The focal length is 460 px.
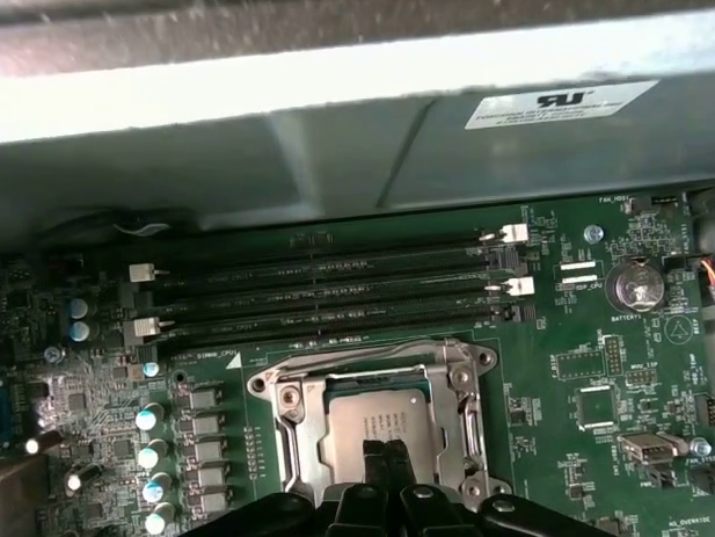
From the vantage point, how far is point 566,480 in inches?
7.51

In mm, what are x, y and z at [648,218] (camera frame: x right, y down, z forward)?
(125, -21, 196)

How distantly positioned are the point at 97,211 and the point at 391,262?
0.352ft

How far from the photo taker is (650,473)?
0.188 metres

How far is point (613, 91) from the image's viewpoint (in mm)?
80

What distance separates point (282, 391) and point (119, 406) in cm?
6.9

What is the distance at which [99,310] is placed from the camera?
18.6cm

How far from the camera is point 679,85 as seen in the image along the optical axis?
0.262 ft

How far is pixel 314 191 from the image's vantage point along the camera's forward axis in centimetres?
14.2

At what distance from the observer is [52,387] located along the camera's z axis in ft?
0.607

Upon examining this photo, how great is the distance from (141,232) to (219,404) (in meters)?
0.075

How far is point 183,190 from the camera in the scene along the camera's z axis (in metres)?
0.135

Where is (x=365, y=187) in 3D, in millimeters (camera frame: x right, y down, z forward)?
(2, -25, 139)

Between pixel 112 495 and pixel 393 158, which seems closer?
pixel 393 158

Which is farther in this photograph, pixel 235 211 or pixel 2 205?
pixel 235 211

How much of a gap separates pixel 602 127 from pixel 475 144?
28 millimetres

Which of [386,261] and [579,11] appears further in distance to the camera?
[386,261]

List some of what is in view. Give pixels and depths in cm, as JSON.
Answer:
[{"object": "cpu", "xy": [370, 415], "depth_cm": 18.1}]
